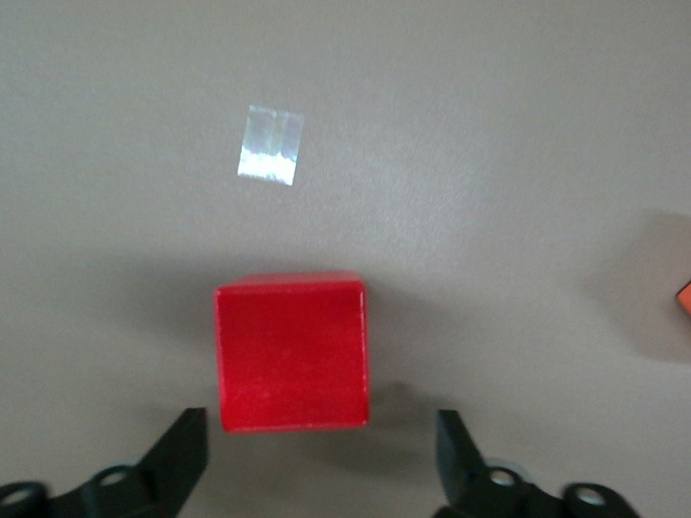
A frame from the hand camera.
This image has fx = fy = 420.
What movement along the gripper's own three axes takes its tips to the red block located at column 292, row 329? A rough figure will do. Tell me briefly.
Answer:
7 mm to the left, 45 mm up and 30 mm back to get there.
